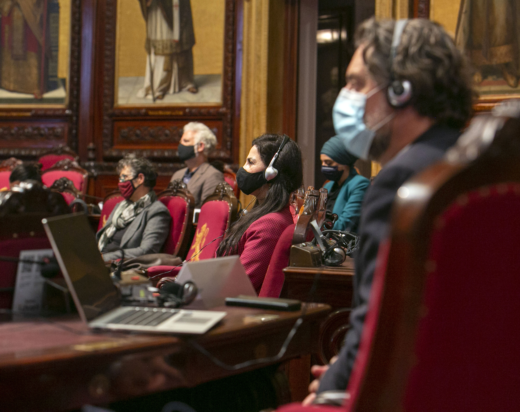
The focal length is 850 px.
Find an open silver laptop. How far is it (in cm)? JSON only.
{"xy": [104, 289], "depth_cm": 183.1}
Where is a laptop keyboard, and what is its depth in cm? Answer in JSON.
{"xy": [144, 316], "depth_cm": 174.6}
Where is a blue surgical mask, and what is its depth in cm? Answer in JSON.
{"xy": [354, 121], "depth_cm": 178.2}
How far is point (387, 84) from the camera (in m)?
1.692
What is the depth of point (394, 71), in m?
1.667
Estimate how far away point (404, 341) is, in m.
1.305
